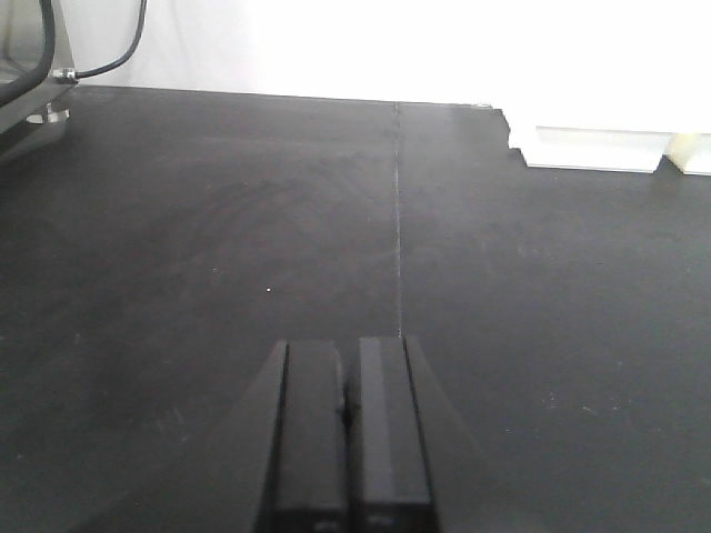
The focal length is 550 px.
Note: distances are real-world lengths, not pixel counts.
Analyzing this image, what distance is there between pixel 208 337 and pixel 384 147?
34.4cm

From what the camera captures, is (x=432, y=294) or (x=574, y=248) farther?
(x=574, y=248)

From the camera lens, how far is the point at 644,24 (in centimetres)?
68.8

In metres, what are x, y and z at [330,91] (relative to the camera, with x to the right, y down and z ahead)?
(-0.020, -0.211, 0.767)

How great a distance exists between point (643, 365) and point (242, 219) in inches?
12.46

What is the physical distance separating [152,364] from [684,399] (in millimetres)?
306

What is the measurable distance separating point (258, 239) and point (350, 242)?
7.5cm

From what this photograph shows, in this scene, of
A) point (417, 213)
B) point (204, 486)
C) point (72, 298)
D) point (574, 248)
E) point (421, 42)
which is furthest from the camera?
point (421, 42)

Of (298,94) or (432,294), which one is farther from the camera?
(298,94)

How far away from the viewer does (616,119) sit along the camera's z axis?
20.76 inches

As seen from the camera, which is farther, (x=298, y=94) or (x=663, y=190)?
(x=298, y=94)

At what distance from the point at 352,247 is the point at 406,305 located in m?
0.08

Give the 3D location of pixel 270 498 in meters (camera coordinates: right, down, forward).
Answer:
(-0.010, 0.033, 0.072)

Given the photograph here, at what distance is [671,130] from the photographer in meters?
0.52

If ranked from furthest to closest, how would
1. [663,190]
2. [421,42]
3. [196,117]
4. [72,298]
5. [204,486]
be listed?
[421,42] → [196,117] → [663,190] → [72,298] → [204,486]

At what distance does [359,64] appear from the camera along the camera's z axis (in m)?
0.75

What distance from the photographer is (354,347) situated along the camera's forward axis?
34.4 cm

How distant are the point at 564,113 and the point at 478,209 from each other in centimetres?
13.5

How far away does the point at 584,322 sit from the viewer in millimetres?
368

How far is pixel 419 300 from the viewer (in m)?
0.38

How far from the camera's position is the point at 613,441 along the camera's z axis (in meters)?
0.29

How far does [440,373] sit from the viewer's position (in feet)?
1.06

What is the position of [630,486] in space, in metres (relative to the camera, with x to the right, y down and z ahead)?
(0.136, 0.117, 0.265)
